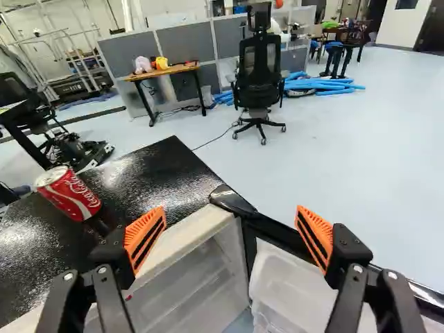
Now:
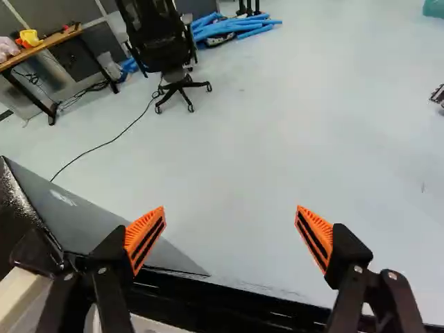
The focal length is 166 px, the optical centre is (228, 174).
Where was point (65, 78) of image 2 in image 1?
[171, 96]
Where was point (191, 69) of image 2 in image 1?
[270, 111]
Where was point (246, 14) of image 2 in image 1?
[330, 77]
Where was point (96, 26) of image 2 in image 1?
[208, 66]
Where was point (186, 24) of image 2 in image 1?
[283, 77]
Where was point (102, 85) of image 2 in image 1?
[194, 108]
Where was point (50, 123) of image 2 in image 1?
[150, 125]
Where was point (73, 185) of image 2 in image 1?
hidden
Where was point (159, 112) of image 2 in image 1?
[235, 137]
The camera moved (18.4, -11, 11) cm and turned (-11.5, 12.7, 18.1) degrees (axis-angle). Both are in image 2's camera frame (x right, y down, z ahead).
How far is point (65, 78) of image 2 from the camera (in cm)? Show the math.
In image 1: (171, 96)
Lens distortion: too large to triangulate
Depth by eye: about 215.5 cm
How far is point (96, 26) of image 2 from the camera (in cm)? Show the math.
In image 1: (208, 66)
Lens distortion: too large to triangulate
Depth by eye: about 207.2 cm
